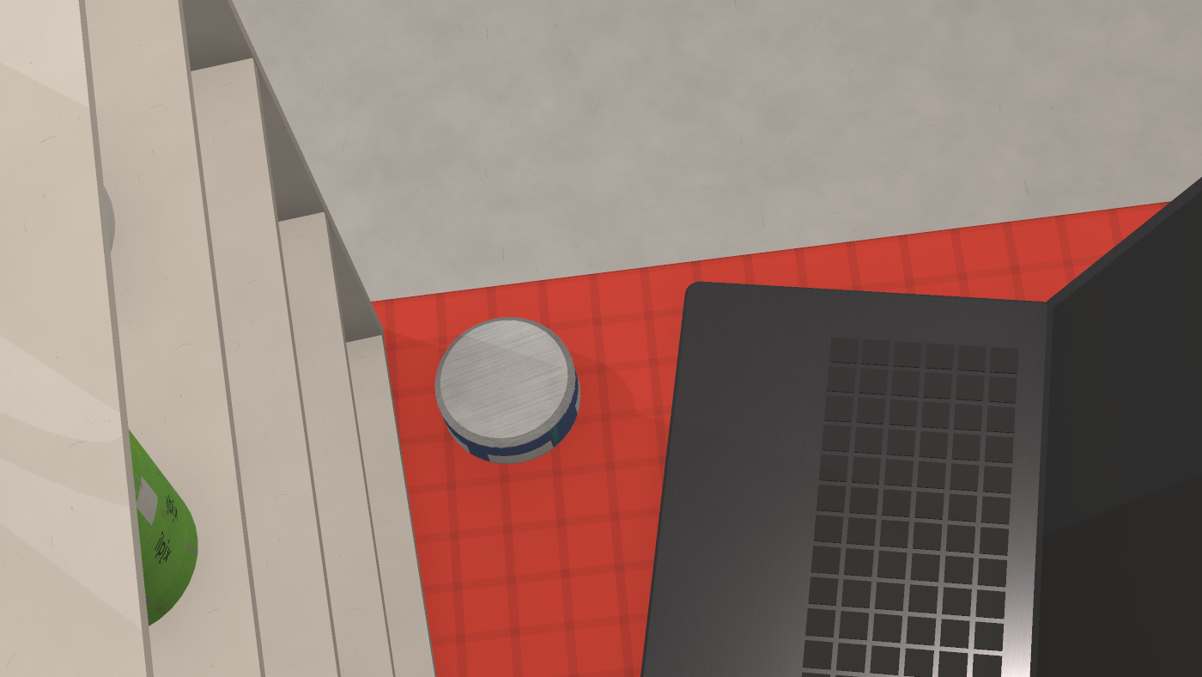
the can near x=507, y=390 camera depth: 141 centimeters
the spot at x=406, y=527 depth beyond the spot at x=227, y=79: 24 centimeters
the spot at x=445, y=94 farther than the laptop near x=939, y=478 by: 102 centimeters
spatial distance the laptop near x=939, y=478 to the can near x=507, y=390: 26 centimeters
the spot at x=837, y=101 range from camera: 235 centimeters
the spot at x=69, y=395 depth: 74 centimeters
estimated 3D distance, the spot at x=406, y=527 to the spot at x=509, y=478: 7 centimeters
